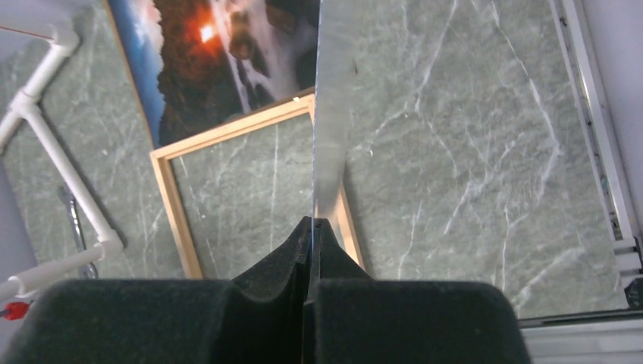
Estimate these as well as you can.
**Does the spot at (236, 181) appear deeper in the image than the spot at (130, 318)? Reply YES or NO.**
YES.

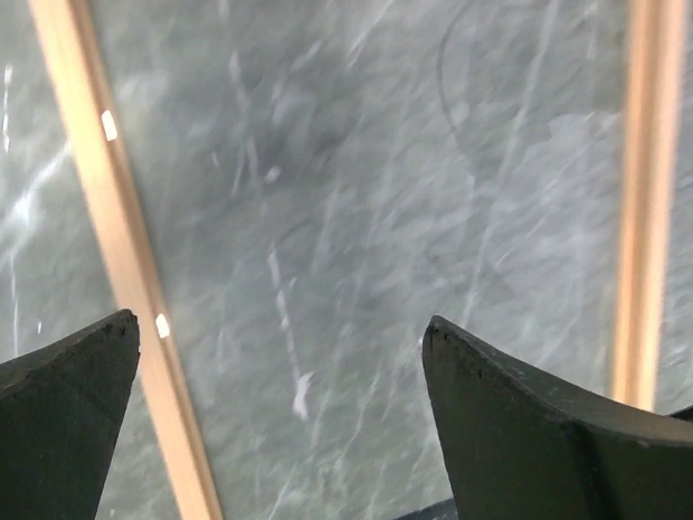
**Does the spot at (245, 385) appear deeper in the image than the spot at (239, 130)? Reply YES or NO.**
YES.

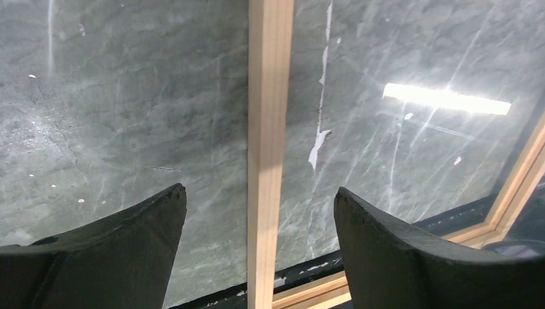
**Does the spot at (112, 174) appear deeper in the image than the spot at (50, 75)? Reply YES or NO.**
YES.

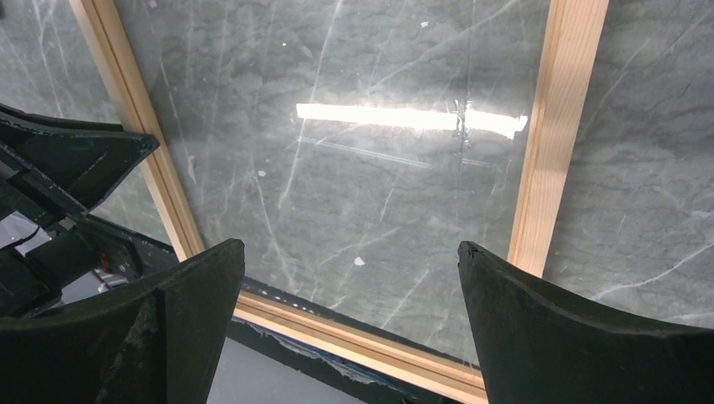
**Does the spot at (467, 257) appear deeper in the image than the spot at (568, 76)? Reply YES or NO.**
NO.

